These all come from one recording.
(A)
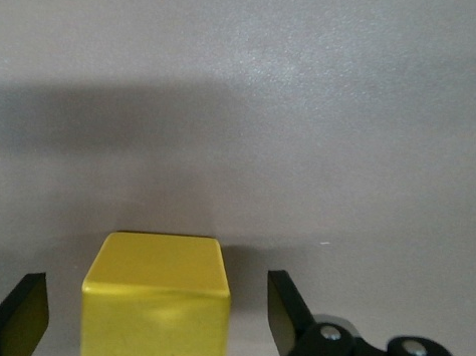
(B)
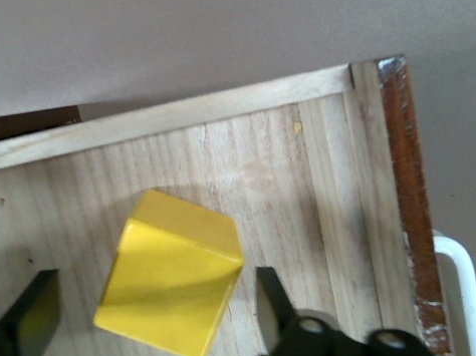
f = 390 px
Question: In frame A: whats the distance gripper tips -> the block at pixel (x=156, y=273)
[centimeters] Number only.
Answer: 2.0

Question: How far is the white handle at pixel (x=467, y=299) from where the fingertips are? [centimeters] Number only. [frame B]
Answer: 13.5

